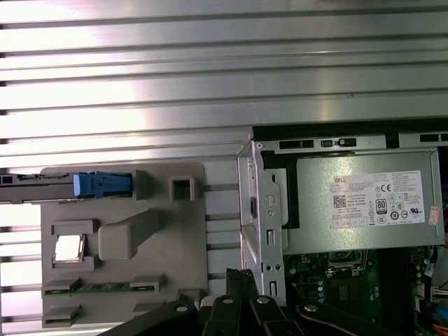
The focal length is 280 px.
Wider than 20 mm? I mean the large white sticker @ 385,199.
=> yes
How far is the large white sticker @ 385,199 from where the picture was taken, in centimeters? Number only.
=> 22.2
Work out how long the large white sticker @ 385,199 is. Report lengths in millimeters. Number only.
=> 75
